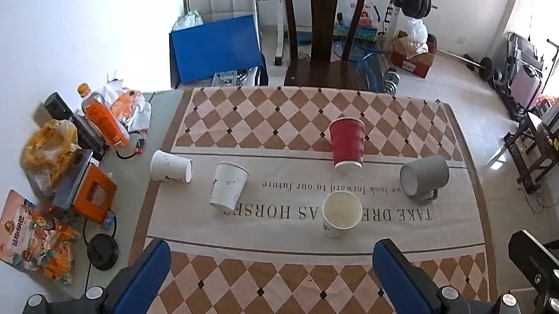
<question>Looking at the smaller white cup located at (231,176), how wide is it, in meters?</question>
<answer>0.062 meters</answer>
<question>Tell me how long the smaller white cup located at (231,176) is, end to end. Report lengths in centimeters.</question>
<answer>9.8 centimeters</answer>
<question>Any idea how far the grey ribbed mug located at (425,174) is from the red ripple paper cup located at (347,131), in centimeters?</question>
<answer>20.6 centimeters</answer>
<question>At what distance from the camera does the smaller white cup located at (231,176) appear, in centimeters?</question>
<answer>50.5 centimeters</answer>
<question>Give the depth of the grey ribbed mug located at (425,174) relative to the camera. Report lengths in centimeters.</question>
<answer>46.8 centimeters</answer>
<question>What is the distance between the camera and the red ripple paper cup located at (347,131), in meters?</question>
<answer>0.536 meters</answer>
